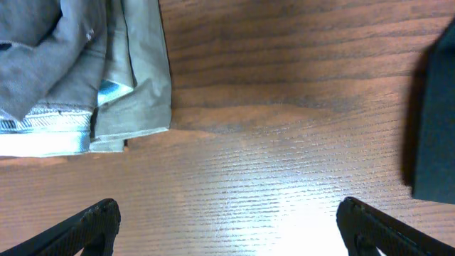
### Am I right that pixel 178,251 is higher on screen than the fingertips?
no

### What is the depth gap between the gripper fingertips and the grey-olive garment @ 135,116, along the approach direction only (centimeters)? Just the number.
8.3

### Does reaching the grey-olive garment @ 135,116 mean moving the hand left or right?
left

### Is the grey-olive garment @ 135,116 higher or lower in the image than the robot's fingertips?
higher

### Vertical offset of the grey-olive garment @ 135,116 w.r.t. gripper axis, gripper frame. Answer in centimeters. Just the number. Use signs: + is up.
0.6

